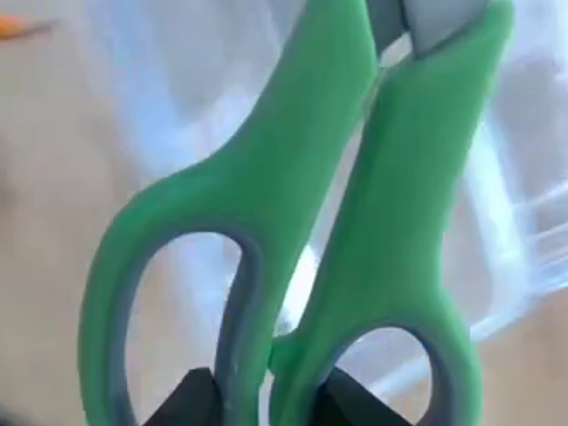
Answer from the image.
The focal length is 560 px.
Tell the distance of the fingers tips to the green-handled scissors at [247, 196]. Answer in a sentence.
From the end effector fingertips to the green-handled scissors at [247, 196] it is 40mm.
